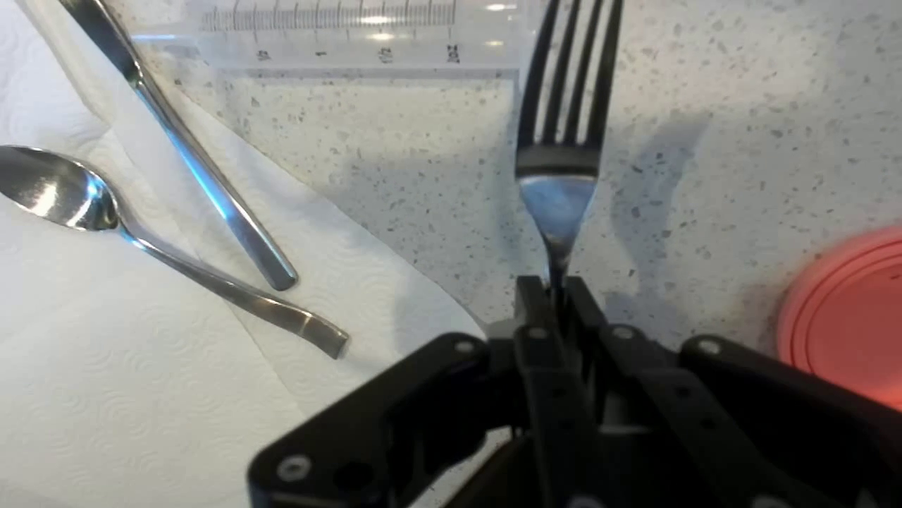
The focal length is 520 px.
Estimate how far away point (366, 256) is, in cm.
25.3
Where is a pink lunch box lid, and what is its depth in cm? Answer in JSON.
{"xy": [860, 317], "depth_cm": 21.2}
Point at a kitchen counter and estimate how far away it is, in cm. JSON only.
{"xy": [740, 85], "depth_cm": 19.6}
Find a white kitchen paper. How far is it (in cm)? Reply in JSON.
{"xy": [168, 382], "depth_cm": 29.8}
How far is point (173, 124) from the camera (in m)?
0.25
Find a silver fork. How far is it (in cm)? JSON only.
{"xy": [557, 187], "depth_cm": 15.8}
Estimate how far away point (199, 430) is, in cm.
30.2
